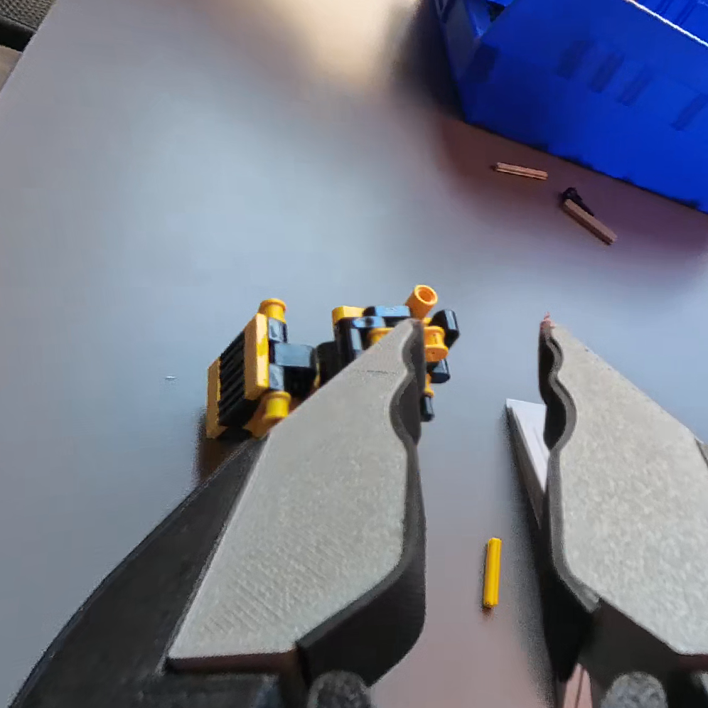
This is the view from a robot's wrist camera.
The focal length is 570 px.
- What distance is the small yellow axle at (491,572) from the camera at? [millimeters]
- 186 mm
- Which lies at a shorter distance from the camera: the blue bin at (637,83) or the grey table at (172,157)?
- the grey table
- Range to the surface at (529,657)? [millimeters]
- 175 mm
- camera to the surface at (241,402) distance pls
[millimeters]
- 167 mm
